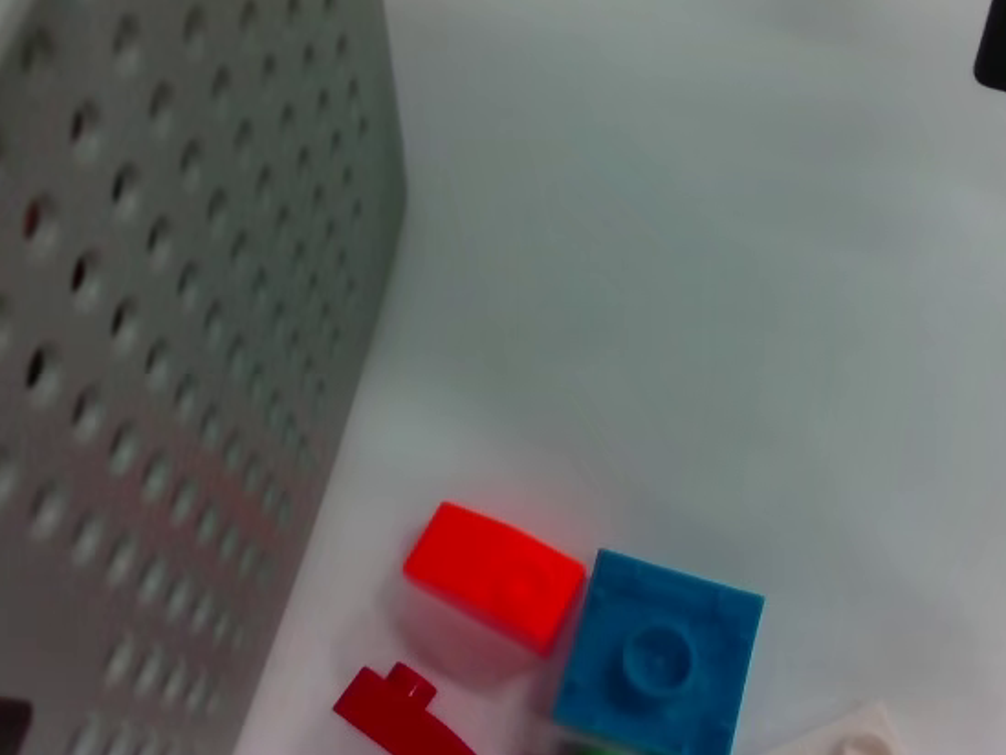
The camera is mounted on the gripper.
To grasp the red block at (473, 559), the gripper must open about 17 millimetres.
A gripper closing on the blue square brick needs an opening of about 31 millimetres.
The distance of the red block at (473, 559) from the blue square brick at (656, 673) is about 39 millimetres.
